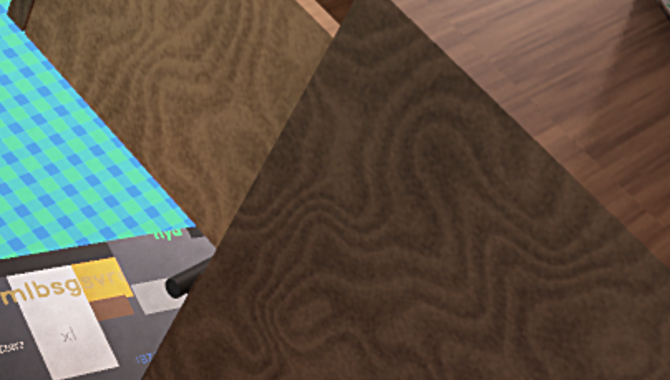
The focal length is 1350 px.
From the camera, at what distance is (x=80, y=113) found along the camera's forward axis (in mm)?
1905

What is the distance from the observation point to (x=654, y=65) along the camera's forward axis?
47.5 cm

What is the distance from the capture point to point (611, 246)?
0.413 m

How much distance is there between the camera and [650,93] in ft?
1.517
